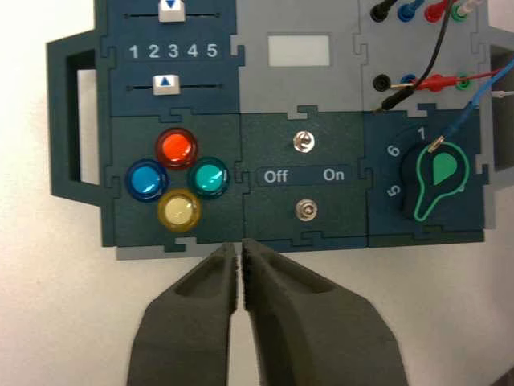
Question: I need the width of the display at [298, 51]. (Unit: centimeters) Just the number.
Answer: 2.5

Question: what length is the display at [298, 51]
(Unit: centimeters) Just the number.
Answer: 5.0

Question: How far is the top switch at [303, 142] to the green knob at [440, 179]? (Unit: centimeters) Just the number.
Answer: 10.6

